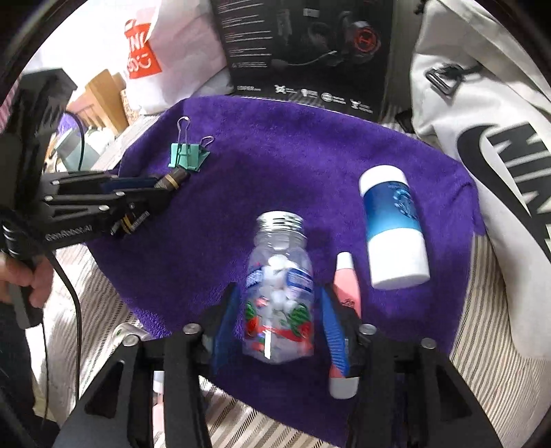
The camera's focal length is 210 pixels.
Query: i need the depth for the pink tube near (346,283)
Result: About 4.5 inches
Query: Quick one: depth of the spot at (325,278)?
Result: About 5.1 inches
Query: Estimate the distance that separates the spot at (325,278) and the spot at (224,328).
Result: About 2.9 inches
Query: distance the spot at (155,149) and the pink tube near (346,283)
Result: About 9.6 inches
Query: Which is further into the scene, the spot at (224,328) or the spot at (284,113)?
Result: The spot at (284,113)
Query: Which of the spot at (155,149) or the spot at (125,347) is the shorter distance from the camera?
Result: The spot at (125,347)
